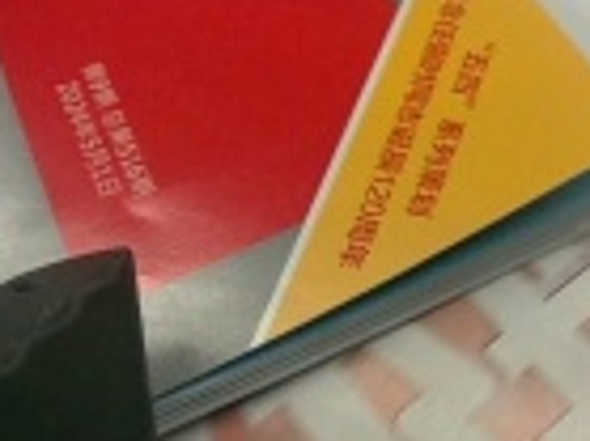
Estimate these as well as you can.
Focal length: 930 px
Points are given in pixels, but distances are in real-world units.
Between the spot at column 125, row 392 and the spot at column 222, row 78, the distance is 5 centimeters.
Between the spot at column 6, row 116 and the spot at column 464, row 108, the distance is 6 centimeters.
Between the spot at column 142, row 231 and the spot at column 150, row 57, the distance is 3 centimeters.
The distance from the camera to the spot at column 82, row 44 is 13 centimeters.
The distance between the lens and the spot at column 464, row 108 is 12 centimeters.
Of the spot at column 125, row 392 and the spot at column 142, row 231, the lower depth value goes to the spot at column 125, row 392.
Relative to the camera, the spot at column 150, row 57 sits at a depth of 13 centimeters.
